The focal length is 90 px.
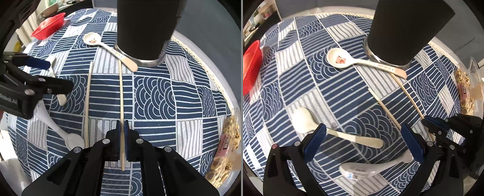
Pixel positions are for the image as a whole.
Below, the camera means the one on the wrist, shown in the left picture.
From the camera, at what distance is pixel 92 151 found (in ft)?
0.212

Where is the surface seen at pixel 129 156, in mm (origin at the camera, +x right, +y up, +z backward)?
(8, -47, -67)

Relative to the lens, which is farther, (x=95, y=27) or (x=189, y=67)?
(x=95, y=27)

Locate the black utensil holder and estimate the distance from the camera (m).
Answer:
(146, 28), 0.092 m

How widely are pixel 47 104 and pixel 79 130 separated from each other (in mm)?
85

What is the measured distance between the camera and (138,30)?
0.099 metres

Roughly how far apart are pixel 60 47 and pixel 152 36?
234mm

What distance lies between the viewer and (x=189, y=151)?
0.110 metres

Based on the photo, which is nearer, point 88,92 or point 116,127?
point 116,127

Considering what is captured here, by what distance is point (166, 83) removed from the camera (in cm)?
14.9

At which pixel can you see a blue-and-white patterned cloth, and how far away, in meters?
[165, 93], 0.143 meters

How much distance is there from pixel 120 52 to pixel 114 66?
0.112ft

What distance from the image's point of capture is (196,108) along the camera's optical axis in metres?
0.134

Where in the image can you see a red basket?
[48,28]

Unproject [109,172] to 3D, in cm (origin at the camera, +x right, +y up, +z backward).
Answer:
(-1.6, -10.5, -10.4)

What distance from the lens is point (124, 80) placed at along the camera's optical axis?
0.490 feet

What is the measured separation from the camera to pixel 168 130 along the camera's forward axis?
12.4 centimetres

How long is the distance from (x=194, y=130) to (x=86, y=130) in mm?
182

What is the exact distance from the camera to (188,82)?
0.151 m
